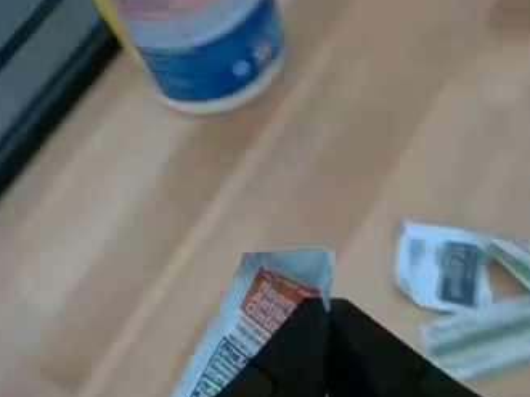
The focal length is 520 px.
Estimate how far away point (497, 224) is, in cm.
29.7
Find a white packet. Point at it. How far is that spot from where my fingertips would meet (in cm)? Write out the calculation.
Where the fingertips would meet: at (324, 328), depth: about 11.0 cm
White packet: at (440, 272), depth: about 29.0 cm
Forward = object depth - fingertip depth = 29.0 - 11.0 = 18.0 cm
Right of the fingertips: about 8.2 cm
Down from the fingertips: about 0.1 cm
Distance = sqrt(forward^2 + right^2 + down^2) = sqrt(18.0^2 + 8.2^2 + 0.1^2) = 19.8 cm
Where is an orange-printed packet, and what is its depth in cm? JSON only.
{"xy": [283, 275], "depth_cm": 12.7}
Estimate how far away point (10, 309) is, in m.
0.342
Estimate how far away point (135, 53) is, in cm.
33.9
